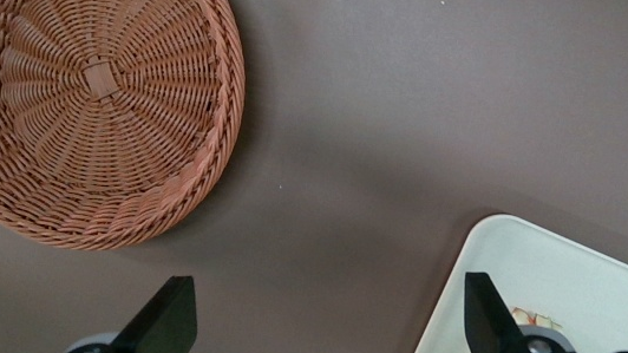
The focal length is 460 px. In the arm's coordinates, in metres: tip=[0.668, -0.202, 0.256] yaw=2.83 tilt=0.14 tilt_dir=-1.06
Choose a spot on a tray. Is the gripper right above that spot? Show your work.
Tray: at (617, 296)
Where the gripper would land: (374, 149)
Offset right in the picture: about 0.215 m
Offset up in the picture: about -0.128 m
Picture right, in the arm's axes = (cos(yaw), sin(yaw)) = (cos(2.83), sin(2.83)) = (-0.952, 0.307)
Picture up, in the arm's axes = (-sin(yaw), cos(yaw)) = (-0.307, -0.952)
Move = offset right * picture right + offset up * picture up = 0.215 * (-0.952, 0.307) + (-0.128) * (-0.307, -0.952) = (-0.165, 0.188) m
Goal = tip + move = (0.668, -0.202) + (-0.165, 0.188) = (0.503, -0.014) m
Length of the move = sqrt((-0.165)^2 + 0.188^2) = 0.250 m
Lined up (within 0.02 m)? 0.250 >= 0.02, so no
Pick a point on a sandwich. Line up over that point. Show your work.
Sandwich: at (532, 315)
Where the gripper would land: (374, 149)
Offset right in the picture: about 0.142 m
Offset up in the picture: about -0.148 m
Picture right, in the arm's axes = (cos(yaw), sin(yaw)) = (cos(2.83), sin(2.83)) = (-0.952, 0.307)
Picture up, in the arm's axes = (-sin(yaw), cos(yaw)) = (-0.307, -0.952)
Move = offset right * picture right + offset up * picture up = 0.142 * (-0.952, 0.307) + (-0.148) * (-0.307, -0.952) = (-0.090, 0.184) m
Goal = tip + move = (0.668, -0.202) + (-0.090, 0.184) = (0.578, -0.018) m
Length of the move = sqrt((-0.090)^2 + 0.184^2) = 0.205 m
Already lined up (within 0.02 m)? 0.205 >= 0.02, so no
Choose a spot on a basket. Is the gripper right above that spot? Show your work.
Basket: at (99, 71)
Where the gripper would land: (374, 149)
Offset right in the picture: about -0.259 m
Offset up in the picture: about 0.074 m
Picture right, in the arm's axes = (cos(yaw), sin(yaw)) = (cos(2.83), sin(2.83)) = (-0.952, 0.307)
Picture up, in the arm's axes = (-sin(yaw), cos(yaw)) = (-0.307, -0.952)
Move = offset right * picture right + offset up * picture up = -0.259 * (-0.952, 0.307) + 0.074 * (-0.307, -0.952) = (0.224, -0.150) m
Goal = tip + move = (0.668, -0.202) + (0.224, -0.150) = (0.892, -0.352) m
Length of the move = sqrt(0.224^2 + (-0.150)^2) = 0.270 m
Lined up (within 0.02 m)? 0.270 >= 0.02, so no
